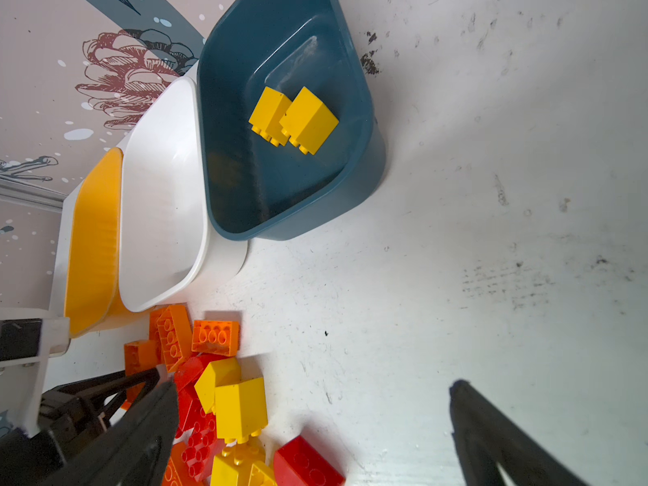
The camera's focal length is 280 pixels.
the yellow brick at 308,122 forward distance from tips along the approach axis: 19.9 cm
fingertip-to-white tub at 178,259 lateral offset: left 18.0 cm
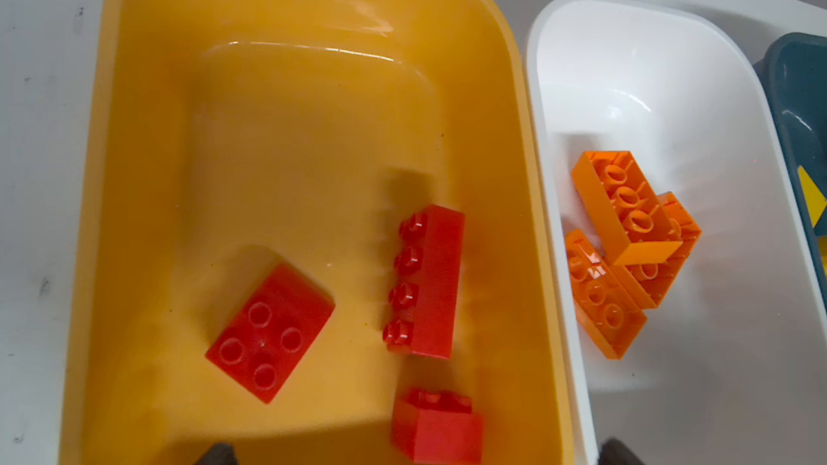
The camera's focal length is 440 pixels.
the yellow tub at 311,96 forward distance from tips along the approach axis: 16.9 cm
fingertip-to-yellow tub at 311,96 lateral offset: left 5.2 cm
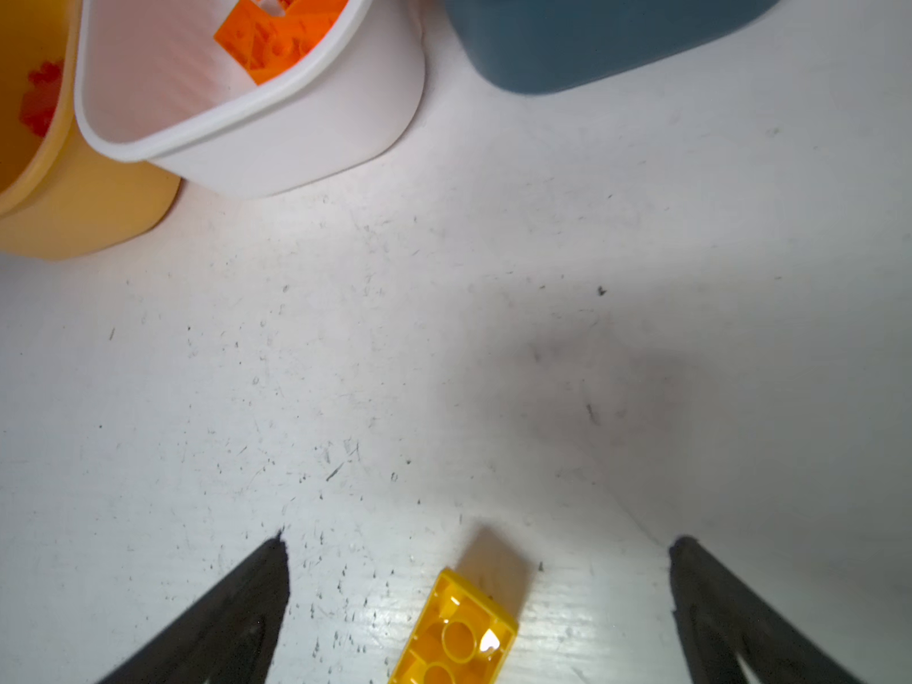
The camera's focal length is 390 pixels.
the dark teal plastic tub at 540,46 forward distance from tips along the approach axis: 11.3 cm
fingertip-to-white tub at 171,106 lateral offset: left 17.0 cm
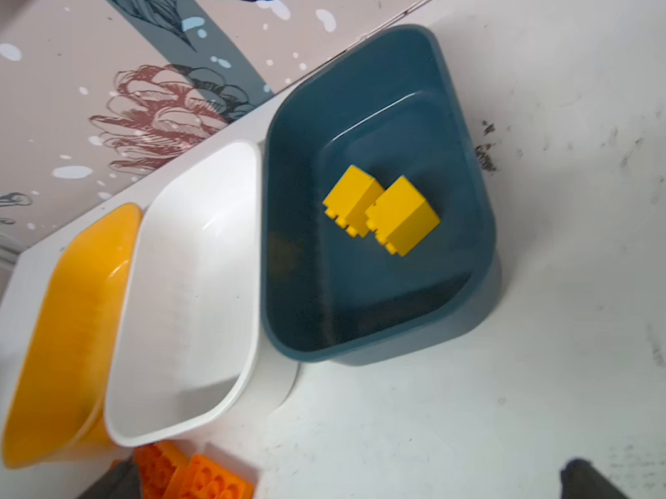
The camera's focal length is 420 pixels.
the yellow brick at 401,218 forward distance from tips along the approach axis: 21.1 cm
fingertip-to-yellow brick at 401,218 lateral offset: right 3.8 cm
